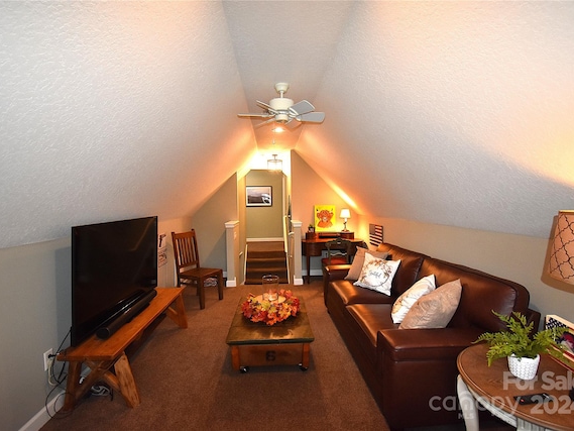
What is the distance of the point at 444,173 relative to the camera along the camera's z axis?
2.23 meters

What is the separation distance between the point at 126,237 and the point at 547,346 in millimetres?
3020

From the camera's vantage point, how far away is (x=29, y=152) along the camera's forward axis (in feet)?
4.53

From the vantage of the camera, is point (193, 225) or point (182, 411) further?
point (193, 225)

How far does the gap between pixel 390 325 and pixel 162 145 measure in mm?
2419

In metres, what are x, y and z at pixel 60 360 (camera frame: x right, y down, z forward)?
(-1.58, 1.01, 1.98)

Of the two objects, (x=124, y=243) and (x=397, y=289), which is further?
(x=397, y=289)

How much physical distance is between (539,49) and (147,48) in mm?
1766

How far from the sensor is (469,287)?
2.20 m

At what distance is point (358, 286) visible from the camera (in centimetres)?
345

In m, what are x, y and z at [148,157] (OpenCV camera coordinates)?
(-1.13, -0.47, 2.34)

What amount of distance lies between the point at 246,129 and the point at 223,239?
2.70m

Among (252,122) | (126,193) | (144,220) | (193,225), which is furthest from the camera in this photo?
(193,225)

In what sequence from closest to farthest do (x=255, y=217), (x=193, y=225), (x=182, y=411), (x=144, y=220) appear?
(x=182, y=411) < (x=144, y=220) < (x=193, y=225) < (x=255, y=217)

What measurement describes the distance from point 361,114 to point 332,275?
223cm

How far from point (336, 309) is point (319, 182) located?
3009 mm

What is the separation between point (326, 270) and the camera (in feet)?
13.4

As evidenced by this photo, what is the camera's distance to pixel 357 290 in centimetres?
331

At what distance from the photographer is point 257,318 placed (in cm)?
265

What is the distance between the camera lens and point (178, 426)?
1974 millimetres

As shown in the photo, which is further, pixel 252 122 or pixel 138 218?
pixel 252 122

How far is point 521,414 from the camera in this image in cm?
119

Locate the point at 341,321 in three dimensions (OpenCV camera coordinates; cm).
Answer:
(60, 116, 315)
